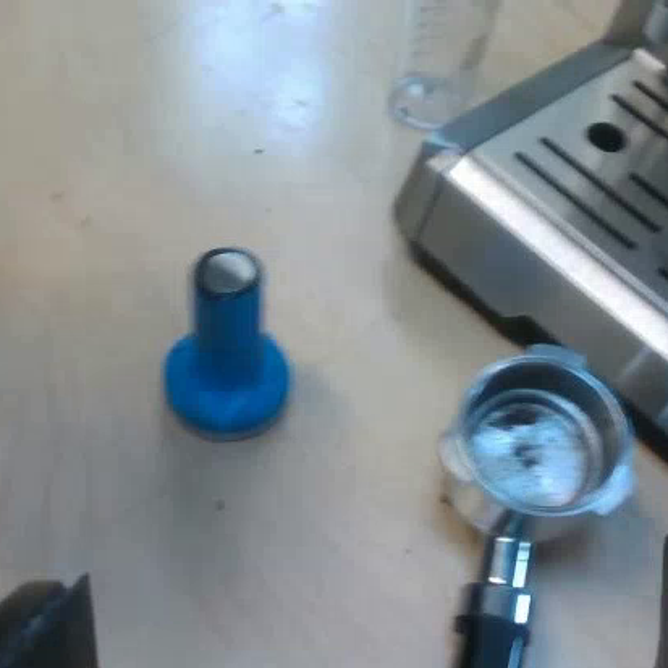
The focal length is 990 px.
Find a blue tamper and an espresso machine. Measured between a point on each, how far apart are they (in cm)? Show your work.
Blue tamper: at (227, 376), depth ≈ 37.2 cm
Espresso machine: at (647, 209), depth ≈ 40.3 cm
Gap in the image plane ≈ 18.0 cm
Depth gap = 40.3 - 37.2 = 3.1 cm
Distance = √(gap in the image plane² + depth gap²) = √(18.0² + 3.1²) = 18.3 cm
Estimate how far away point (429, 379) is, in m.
0.415
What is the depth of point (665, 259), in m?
0.388
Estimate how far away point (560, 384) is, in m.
0.344
